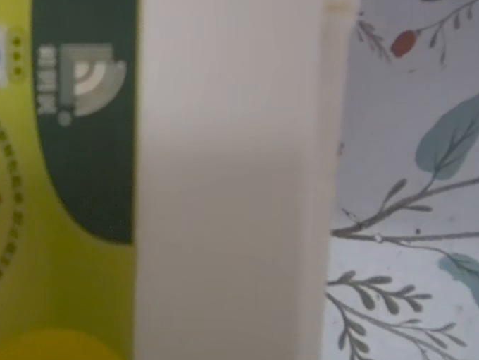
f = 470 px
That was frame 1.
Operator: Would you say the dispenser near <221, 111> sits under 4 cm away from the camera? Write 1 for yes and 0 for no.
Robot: 0
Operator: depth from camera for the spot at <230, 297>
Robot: 7.6 cm
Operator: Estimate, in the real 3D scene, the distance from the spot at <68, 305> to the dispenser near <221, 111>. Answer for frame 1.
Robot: 3.5 cm
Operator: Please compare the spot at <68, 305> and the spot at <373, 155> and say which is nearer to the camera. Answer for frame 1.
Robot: The spot at <68, 305>
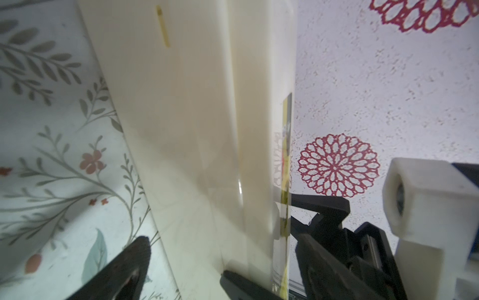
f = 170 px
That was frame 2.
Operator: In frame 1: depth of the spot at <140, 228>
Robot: 7.0 cm
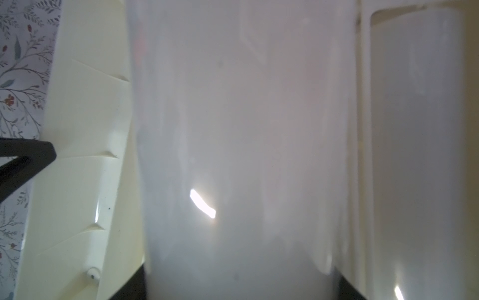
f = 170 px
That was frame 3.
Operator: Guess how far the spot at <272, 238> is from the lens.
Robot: 14.0 cm
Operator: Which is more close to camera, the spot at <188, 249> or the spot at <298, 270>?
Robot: The spot at <298, 270>
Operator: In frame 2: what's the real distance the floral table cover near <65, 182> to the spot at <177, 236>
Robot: 8.5 cm
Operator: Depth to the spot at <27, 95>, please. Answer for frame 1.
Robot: 5.9 cm
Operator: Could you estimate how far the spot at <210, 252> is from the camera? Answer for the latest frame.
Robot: 9.2 cm
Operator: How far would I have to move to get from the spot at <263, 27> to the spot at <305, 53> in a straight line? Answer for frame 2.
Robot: 36.7 cm
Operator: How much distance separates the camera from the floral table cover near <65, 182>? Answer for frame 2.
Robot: 9.6 cm
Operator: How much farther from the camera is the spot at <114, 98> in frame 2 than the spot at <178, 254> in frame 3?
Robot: 2.2 cm
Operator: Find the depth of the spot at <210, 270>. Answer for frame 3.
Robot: 8.0 cm
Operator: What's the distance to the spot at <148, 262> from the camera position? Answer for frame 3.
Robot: 7.6 cm
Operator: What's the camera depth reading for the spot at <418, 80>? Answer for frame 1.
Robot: 17.6 cm
